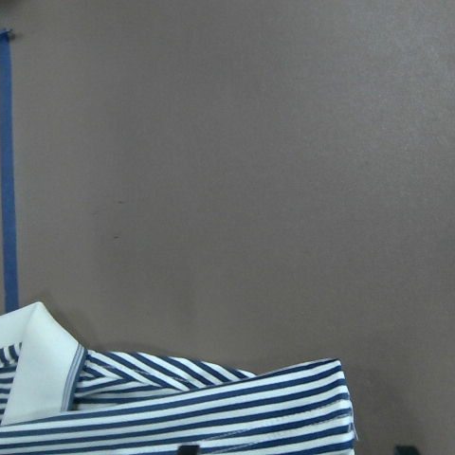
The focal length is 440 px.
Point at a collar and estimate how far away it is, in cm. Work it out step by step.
Pixel: (52, 357)
Edge pixels: (5, 314), (42, 417)
Span in the image = sqrt((42 - 5)^2 + (417 - 314)^2) = 109 px
True span ≈ 6.5 cm
Distance from the camera = focal length * true span / span in the image = 440 * 6.5 / 109 = 26.2 cm
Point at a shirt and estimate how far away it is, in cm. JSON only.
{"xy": [35, 392], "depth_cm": 25.0}
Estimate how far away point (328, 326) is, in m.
0.228
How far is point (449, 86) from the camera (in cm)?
23.5
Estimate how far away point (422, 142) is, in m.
0.233
